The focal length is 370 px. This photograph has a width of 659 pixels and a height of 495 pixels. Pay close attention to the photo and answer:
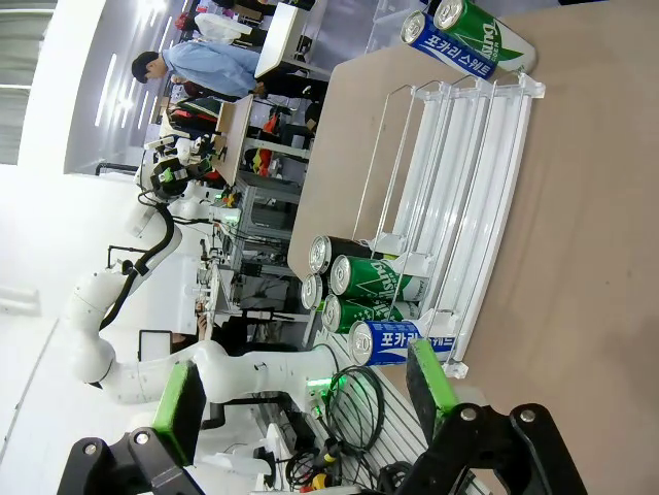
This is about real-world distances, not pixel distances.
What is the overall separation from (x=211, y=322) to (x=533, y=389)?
8.712ft

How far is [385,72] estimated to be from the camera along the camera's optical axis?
0.713m

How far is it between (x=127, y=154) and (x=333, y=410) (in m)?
6.912

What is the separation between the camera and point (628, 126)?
0.272 meters

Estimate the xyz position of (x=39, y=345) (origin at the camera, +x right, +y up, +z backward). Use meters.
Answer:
(-3.218, -0.992, -3.147)

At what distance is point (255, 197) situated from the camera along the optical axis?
8.964 feet

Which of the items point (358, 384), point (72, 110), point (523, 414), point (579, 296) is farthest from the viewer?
point (72, 110)

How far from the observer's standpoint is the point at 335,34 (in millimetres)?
3365

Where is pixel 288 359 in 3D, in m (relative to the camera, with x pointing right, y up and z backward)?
(-0.117, -0.291, -1.025)

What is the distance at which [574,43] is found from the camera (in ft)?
1.067

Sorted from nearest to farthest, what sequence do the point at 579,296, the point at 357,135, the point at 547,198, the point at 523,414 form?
1. the point at 523,414
2. the point at 579,296
3. the point at 547,198
4. the point at 357,135

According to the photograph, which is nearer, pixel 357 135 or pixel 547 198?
pixel 547 198

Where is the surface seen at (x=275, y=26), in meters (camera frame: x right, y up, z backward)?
(-0.329, 1.379, -1.931)

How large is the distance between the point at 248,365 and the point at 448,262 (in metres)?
0.650

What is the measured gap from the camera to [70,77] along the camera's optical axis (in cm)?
307.4

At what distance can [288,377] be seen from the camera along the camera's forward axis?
99.6cm

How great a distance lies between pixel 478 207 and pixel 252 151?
448.2cm

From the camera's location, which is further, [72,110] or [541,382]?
[72,110]

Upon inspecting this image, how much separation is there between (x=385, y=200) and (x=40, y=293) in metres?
4.703

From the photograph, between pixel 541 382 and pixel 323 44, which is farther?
pixel 323 44

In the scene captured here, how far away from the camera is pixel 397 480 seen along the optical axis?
2.331 feet

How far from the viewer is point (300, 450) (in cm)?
110.7

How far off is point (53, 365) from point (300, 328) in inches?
104.77
